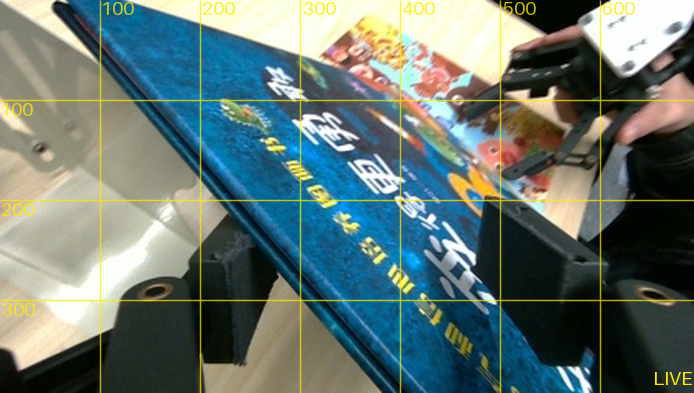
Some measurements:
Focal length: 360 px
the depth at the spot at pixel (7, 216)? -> 9.8 inches
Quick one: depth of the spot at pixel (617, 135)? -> 10.9 inches
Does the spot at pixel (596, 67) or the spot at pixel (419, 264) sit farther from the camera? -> The spot at pixel (596, 67)
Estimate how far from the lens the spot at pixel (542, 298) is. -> 3.0 inches
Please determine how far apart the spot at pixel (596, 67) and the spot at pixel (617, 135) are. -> 2.2 inches
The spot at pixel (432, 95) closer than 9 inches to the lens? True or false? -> False
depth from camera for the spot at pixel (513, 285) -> 3.4 inches
